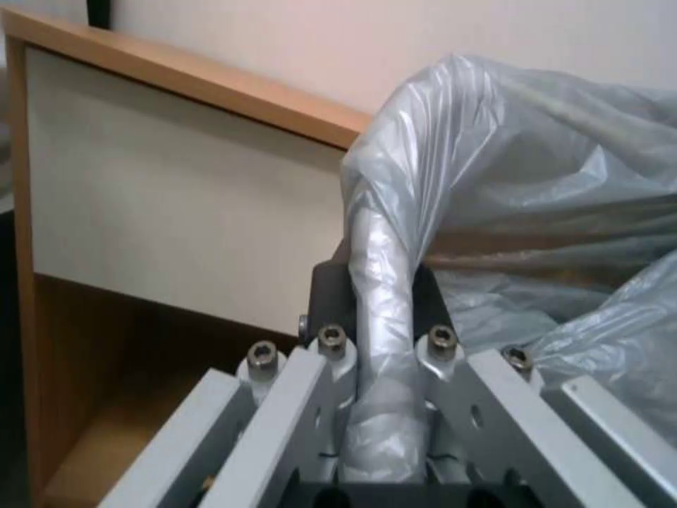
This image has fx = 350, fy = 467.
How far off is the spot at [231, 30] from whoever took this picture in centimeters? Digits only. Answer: 55.6
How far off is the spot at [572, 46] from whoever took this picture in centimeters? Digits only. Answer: 58.6
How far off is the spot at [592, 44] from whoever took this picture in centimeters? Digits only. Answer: 58.7
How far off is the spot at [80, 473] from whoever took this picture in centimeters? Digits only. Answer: 42.2
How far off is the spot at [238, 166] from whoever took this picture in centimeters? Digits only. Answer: 26.5
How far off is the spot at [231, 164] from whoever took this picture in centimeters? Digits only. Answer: 26.4
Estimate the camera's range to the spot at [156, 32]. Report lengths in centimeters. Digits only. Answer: 55.0
